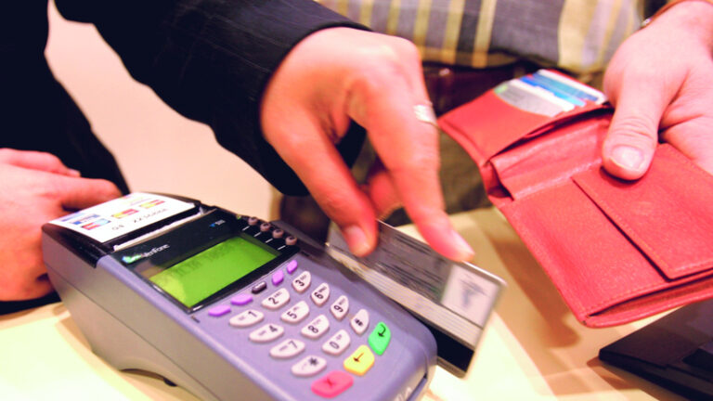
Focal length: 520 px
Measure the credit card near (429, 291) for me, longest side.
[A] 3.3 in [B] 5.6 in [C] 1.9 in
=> [A]
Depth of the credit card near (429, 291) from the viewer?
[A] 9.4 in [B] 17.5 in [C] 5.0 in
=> [A]
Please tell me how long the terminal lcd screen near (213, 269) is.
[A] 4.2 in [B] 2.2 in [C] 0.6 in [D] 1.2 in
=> [B]
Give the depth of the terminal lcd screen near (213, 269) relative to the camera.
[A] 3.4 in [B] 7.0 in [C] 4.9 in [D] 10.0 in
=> [D]
